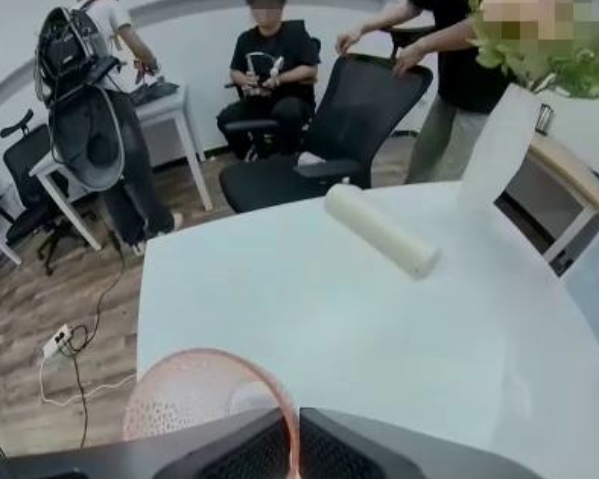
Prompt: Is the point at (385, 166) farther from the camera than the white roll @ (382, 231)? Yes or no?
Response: yes

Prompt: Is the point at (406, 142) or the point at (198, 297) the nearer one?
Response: the point at (198, 297)

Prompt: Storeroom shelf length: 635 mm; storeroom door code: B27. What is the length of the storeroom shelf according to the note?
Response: The storeroom shelf is 635 mm long.

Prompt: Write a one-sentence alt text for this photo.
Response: A gripper holds a translucent pinkish object over a white table while three people are seen in the background.

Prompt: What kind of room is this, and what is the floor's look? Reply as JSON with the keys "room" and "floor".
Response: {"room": "office or workroom", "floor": "wood-look planks"}

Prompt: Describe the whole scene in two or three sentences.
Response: A gripper at the bottom of the view holds a pinkish, translucent, rounded object by its rim near a white table with a pale cylinder lying on it. Behind the table, one person sits in a chair, another stands with hands on an empty black office chair, and a third stands at the left wearing a backpack-like rig. Green leaves show at the upper right, and cables run across the floor at the left.

